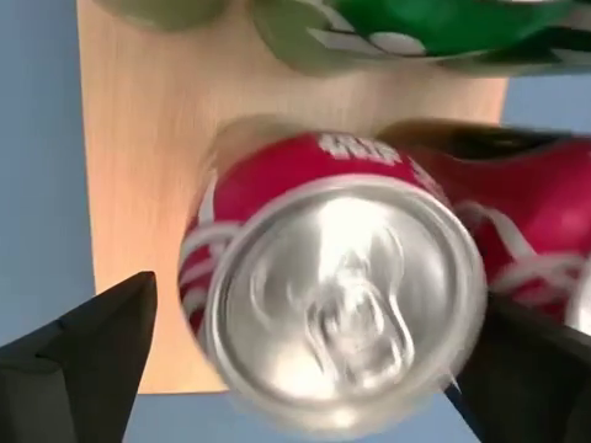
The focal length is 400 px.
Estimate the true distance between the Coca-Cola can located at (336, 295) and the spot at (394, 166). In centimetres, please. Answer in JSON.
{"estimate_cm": 2.6}
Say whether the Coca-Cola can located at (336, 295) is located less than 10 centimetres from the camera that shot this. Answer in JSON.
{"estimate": true}
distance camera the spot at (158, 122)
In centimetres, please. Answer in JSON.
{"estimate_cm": 17.1}
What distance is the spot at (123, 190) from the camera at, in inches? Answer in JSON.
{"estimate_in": 6.9}
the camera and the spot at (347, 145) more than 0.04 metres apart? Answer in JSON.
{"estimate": true}
